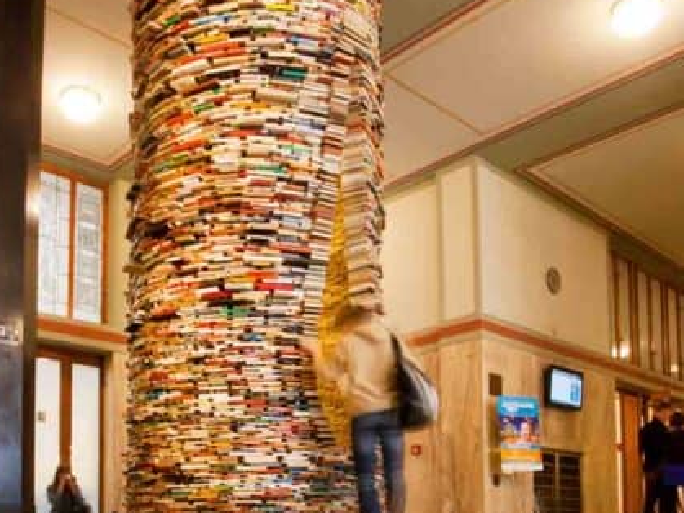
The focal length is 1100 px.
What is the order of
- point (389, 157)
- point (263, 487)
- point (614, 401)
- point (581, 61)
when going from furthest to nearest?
point (614, 401)
point (389, 157)
point (581, 61)
point (263, 487)

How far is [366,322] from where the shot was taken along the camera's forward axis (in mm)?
6062

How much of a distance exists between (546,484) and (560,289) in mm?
2591

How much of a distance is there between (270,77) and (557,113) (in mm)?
6599

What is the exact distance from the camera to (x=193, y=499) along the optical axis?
20.5 ft

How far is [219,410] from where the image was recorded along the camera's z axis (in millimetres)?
6277

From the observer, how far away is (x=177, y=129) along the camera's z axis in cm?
674

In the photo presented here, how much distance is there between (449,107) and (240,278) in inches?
256

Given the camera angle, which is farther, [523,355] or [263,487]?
[523,355]

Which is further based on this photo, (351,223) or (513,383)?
(513,383)

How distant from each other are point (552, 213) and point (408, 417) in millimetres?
9363

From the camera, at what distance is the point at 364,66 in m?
7.20

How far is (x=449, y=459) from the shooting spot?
13.2 m

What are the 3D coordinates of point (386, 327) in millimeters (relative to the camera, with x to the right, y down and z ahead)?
(238, 388, 6112)

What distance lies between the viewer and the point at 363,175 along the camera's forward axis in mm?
6994

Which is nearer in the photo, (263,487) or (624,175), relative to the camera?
(263,487)

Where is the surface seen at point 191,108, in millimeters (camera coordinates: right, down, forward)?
(-921, -907, 6690)

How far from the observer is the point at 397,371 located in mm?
6067

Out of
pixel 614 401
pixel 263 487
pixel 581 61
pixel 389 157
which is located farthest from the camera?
pixel 614 401

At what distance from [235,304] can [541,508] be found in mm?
8406

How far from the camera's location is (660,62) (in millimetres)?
11578

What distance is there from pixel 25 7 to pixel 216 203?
258 cm

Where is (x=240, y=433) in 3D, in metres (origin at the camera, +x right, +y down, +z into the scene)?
(-0.57, 1.00, 6.23)
